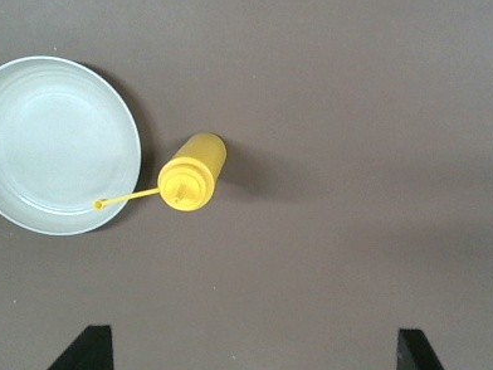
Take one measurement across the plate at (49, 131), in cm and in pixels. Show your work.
Physical size ≈ 19.7 cm
Opposite edges: (50, 57), (50, 233)
Size in the image = 233 - 57 = 176 px
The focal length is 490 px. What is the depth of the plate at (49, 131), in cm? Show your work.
Distance from the camera = focal length × physical size / size in the image = 490 × 19.7 / 176 = 54.8 cm
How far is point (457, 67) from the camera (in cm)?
52.3
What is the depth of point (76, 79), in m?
0.52
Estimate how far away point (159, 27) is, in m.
0.52
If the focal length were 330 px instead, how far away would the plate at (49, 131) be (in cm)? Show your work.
Distance from the camera = focal length × physical size / size in the image = 330 × 19.7 / 176 = 36.9 cm
